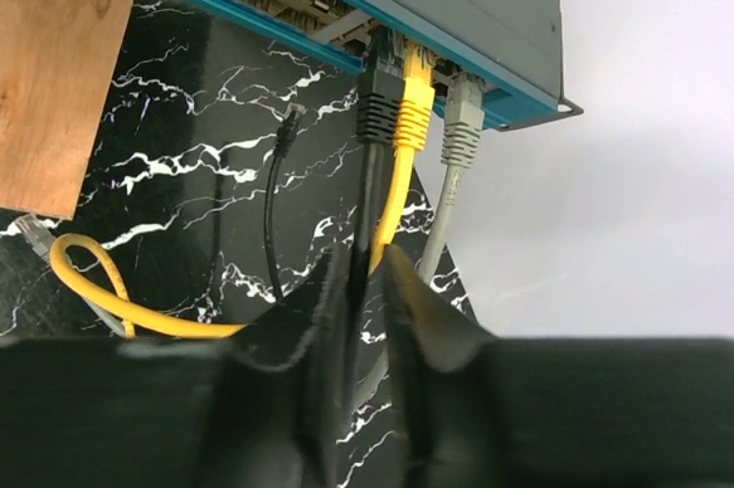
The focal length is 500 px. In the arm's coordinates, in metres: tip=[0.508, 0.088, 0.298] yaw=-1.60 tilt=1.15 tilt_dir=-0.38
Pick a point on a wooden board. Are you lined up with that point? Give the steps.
Wooden board: pixel (43, 28)
Spot straight below the gripper: (362, 255)
Offset right in the picture ≈ -0.077 m
Offset up in the picture ≈ 0.166 m
Picture right, in the arm's axes = (cos(yaw), sin(yaw)) = (cos(-1.60), sin(-1.60)) = (-0.029, -1.000)
Picture up, in the arm's axes = (-sin(yaw), cos(yaw)) = (1.000, -0.029)
Move = offset right × picture right + offset up × picture up = -0.077 × (-0.029, -1.000) + 0.166 × (1.000, -0.029) = (0.168, 0.072) m
New position = tip + move = (0.508, 0.088) + (0.168, 0.072) = (0.676, 0.160) m
Length of the move = √(0.168² + 0.072²) = 0.183 m
Lined up (within 0.02 m)? 0.183 ≥ 0.02, so no
